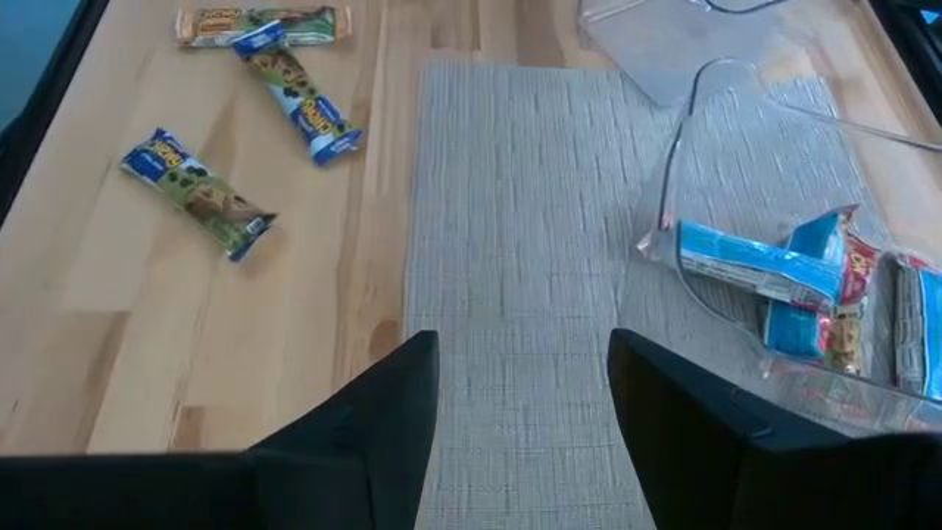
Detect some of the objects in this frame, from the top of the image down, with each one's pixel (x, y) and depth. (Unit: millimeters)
1. clear plastic bin: [661, 44], 437 mm
2. clear plastic bin: [827, 115], 415 mm
3. blue snack bar: [327, 134], 344 mm
4. green and brown snack bar: [161, 161], 321 mm
5. gray woven placemat: [533, 198], 351 mm
6. blue snack bar: [760, 268], 297 mm
7. blue snack bar: [788, 329], 291 mm

